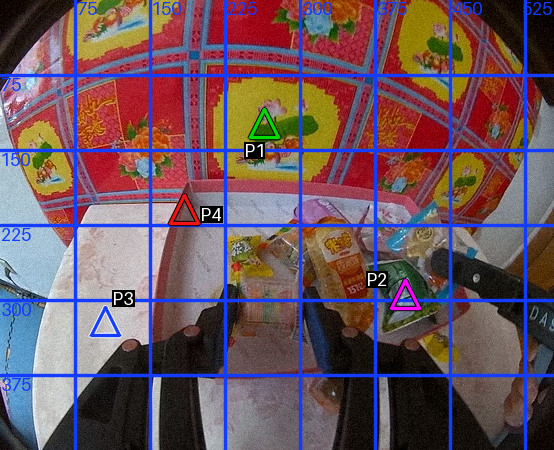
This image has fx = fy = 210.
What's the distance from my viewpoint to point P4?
roughly 0.190 m
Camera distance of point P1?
roughly 0.168 m
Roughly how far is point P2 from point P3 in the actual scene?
roughly 0.243 m
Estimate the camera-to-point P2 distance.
roughly 0.139 m
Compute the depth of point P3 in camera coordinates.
roughly 0.123 m
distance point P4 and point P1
roughly 0.109 m
